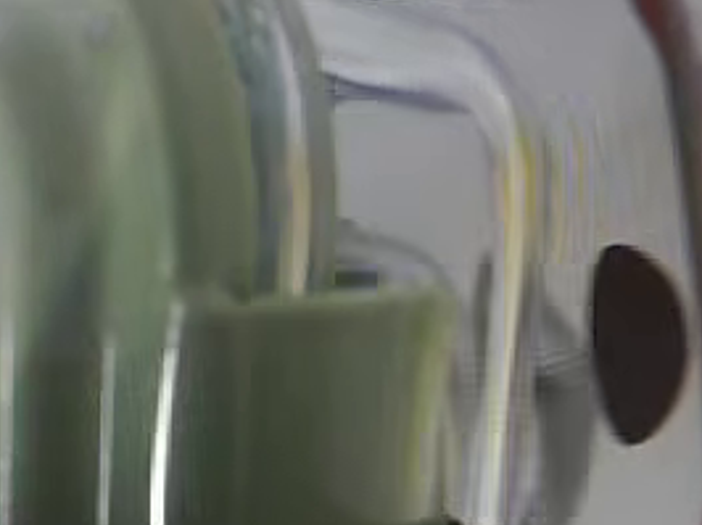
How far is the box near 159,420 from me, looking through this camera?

Seen from the camera, the box near 159,420 lies at a depth of 93 millimetres.

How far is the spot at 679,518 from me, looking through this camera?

Seen from the camera, the spot at 679,518 lies at a depth of 365 millimetres.

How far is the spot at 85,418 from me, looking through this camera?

Seen from the camera, the spot at 85,418 lies at a depth of 95 millimetres.

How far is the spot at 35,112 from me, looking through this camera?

Seen from the camera, the spot at 35,112 lies at a depth of 98 millimetres.

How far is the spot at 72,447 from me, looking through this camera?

Seen from the camera, the spot at 72,447 lies at a depth of 96 millimetres.

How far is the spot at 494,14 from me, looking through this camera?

Seen from the camera, the spot at 494,14 lies at a depth of 366 millimetres.

